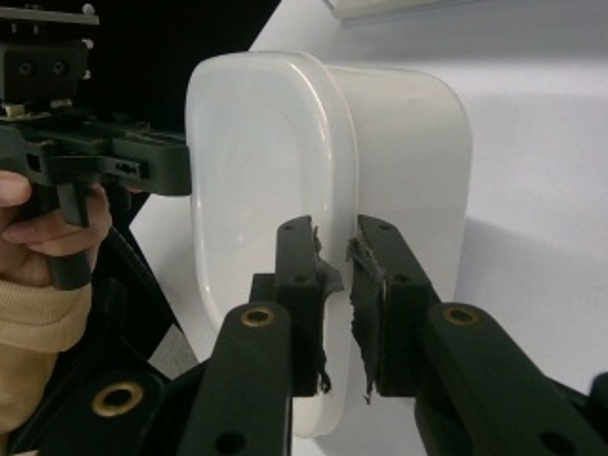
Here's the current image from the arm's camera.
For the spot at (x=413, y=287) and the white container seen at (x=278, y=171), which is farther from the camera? the white container seen at (x=278, y=171)
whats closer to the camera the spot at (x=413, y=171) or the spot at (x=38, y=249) the spot at (x=413, y=171)
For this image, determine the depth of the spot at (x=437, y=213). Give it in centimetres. 15.2 centimeters
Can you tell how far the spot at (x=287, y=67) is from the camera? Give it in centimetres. 11.5 centimeters
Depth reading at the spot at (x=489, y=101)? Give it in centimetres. 21.6 centimeters
